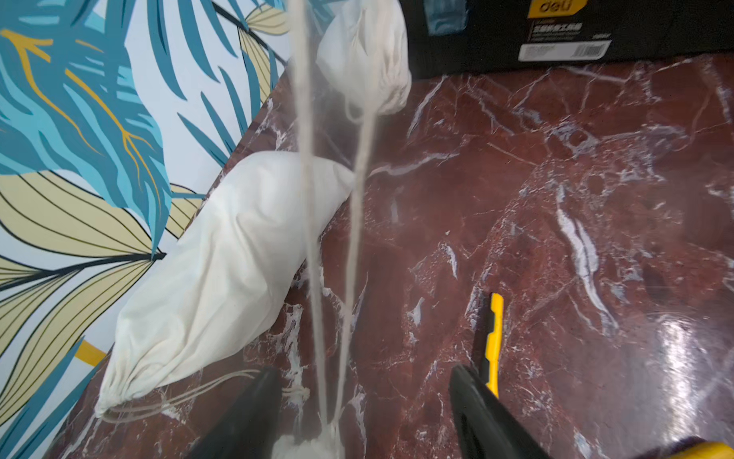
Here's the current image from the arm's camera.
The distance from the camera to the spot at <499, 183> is 0.30 m.
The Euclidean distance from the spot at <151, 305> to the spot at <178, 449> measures 0.18 m.
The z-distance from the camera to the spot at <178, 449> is 0.29 m.
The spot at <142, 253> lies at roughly 0.41 m from the camera.
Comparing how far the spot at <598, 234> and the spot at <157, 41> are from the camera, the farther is the spot at <157, 41>.
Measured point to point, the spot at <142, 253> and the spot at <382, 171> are 0.38 m apart.
